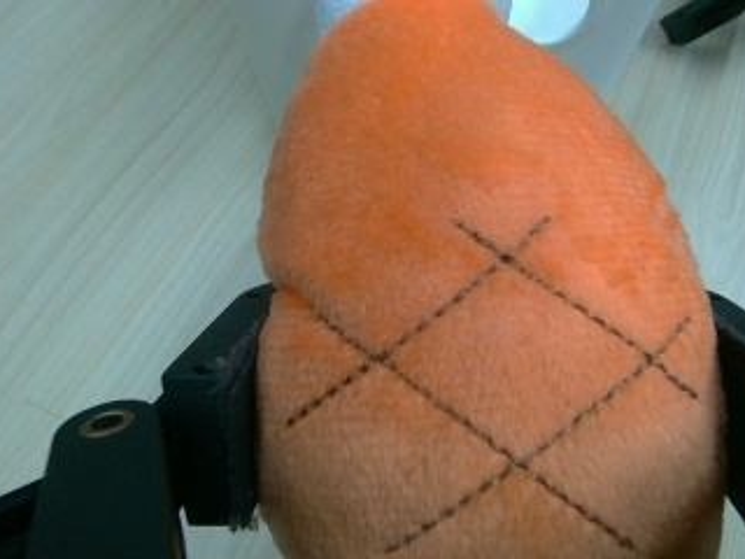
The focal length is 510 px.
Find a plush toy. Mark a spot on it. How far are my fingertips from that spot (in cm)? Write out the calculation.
Where the fingertips would meet: pixel (474, 313), depth ≈ 11.4 cm
Plush toy: pixel (490, 390), depth ≈ 6.3 cm
Ahead = object depth − fingertip depth = 6.3 − 11.4 = -5.1 cm
Right of the fingertips ≈ -0.2 cm
Down from the fingertips ≈ 0.6 cm
Distance = √(ahead² + right² + down²) = √((-5.1)² + (-0.2)² + 0.6²) = 5.1 cm
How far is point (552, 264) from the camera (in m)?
0.066
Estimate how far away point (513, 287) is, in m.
0.066
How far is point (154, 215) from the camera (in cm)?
25.4
